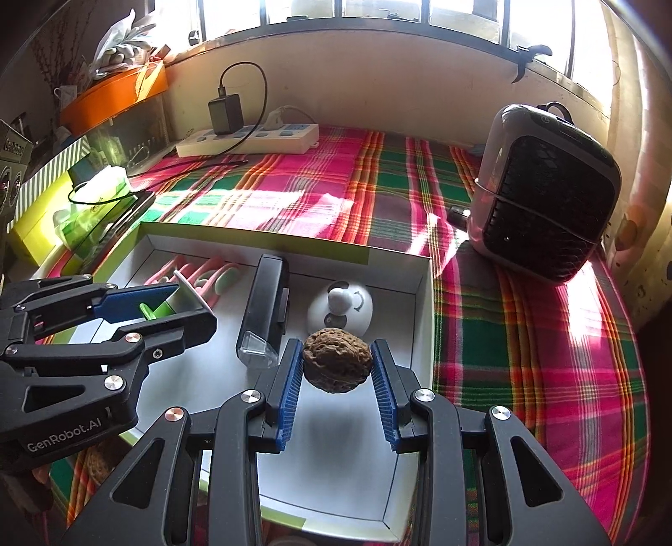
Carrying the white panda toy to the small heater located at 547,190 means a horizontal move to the right in the frame.
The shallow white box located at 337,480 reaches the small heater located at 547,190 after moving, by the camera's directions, 14.2 centimetres right, 15.8 centimetres up and 2.3 centimetres forward.
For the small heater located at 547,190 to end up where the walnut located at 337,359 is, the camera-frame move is 14.2 centimetres left, 9.2 centimetres down and 2.1 centimetres back.
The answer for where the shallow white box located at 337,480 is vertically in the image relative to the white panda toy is down.
